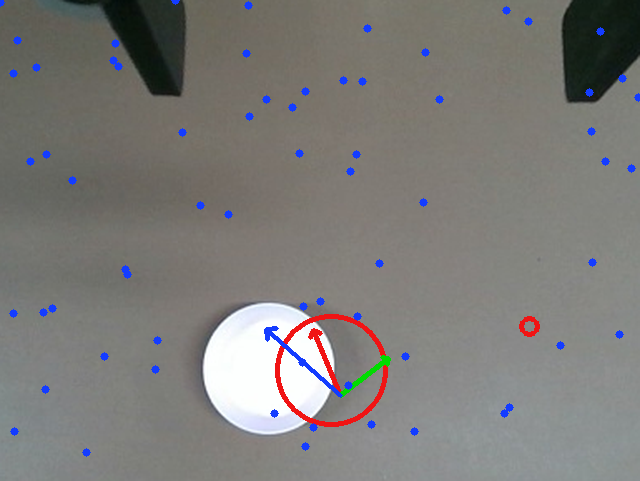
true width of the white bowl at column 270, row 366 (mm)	126
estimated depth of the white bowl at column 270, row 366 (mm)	632
